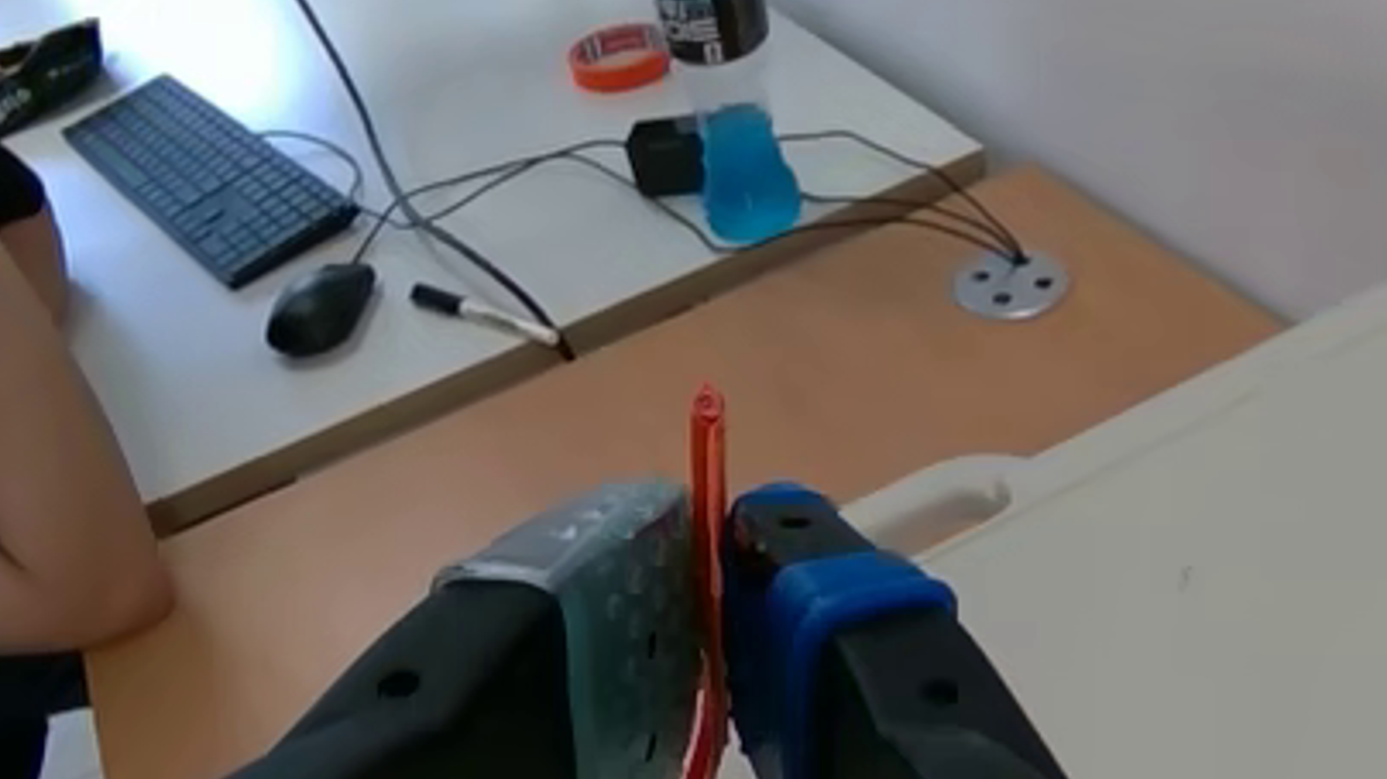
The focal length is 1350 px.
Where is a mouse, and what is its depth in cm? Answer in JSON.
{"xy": [321, 307], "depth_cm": 91.9}
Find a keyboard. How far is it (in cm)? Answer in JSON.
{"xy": [221, 193], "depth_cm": 107.7}
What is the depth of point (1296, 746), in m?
0.345
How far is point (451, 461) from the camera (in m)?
0.831
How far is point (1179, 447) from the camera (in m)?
0.429
